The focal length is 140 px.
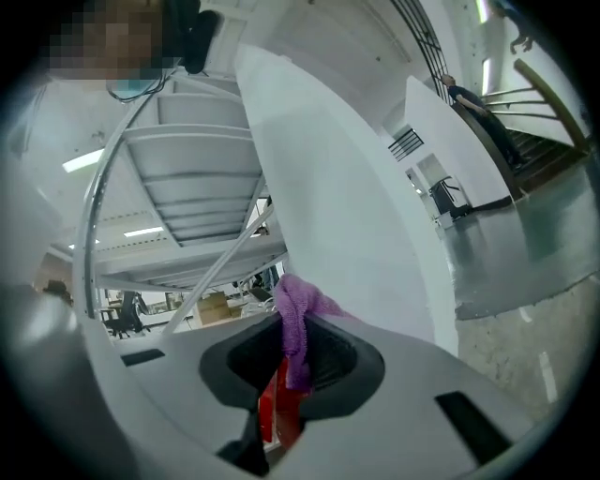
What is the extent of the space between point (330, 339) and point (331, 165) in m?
0.18

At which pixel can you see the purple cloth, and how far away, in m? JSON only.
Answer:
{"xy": [298, 320], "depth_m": 0.095}

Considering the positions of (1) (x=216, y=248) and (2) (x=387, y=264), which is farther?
(1) (x=216, y=248)

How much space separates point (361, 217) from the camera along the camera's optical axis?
0.14 metres

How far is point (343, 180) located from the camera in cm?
15.0

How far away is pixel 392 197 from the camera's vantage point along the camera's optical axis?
0.367 ft

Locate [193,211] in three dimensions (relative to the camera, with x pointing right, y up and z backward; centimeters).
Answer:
(-62.3, 17.6, -71.8)

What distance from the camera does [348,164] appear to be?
0.14 meters

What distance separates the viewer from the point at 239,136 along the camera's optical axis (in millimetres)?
419

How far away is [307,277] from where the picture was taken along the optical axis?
0.24m

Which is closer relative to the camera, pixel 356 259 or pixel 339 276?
pixel 356 259

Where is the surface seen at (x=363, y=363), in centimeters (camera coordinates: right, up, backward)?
(2.8, -5.2, -4.6)

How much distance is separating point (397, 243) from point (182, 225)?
3.639 feet

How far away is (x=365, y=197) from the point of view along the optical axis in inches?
5.27

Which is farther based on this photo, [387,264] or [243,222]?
[243,222]

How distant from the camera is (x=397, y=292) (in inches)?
4.64

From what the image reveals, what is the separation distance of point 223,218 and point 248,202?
9.39 inches

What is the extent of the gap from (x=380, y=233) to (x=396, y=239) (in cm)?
1.7
